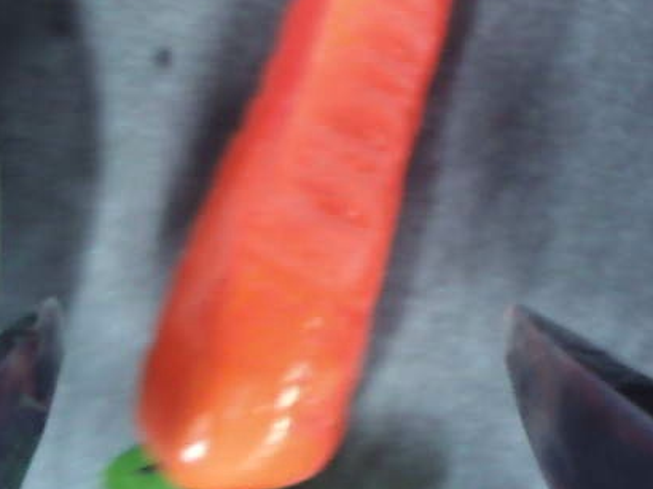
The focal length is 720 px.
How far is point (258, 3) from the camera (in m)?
0.150
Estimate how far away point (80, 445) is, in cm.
16.4
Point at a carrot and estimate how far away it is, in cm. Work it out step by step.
Position in the image: (314, 191)
Endpoints: (240, 124), (406, 170)
Apparent span = sqrt((406 - 240)^2 + (170 - 124)^2) = 172 px
Actual span ≈ 3.1 cm
Depth = focal length * actual span / apparent span = 720 * 3.1 / 172 = 13.0 cm
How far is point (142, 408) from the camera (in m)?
0.128
